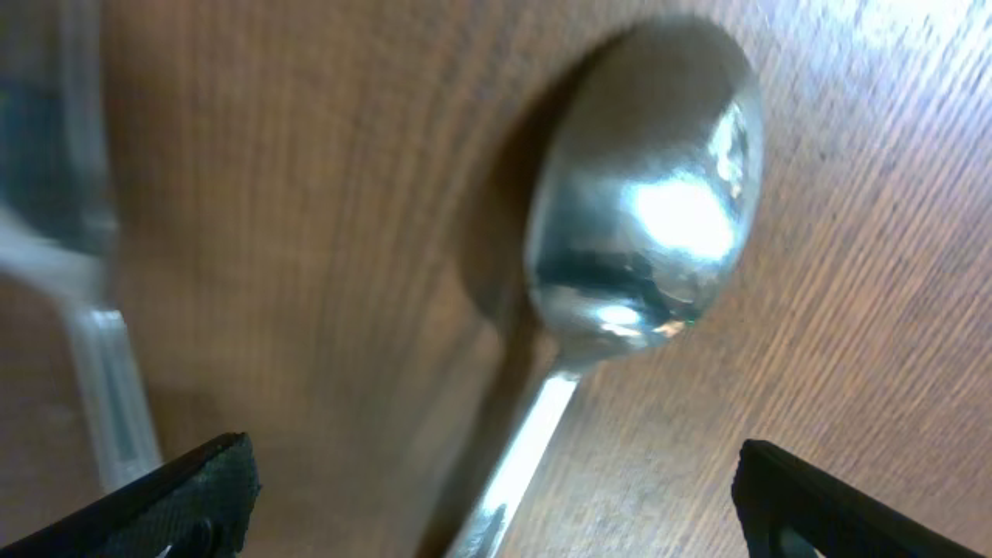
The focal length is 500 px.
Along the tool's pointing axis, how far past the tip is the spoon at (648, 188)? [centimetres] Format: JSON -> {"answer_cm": 1.5}
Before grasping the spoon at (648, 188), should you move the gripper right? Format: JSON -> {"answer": true}
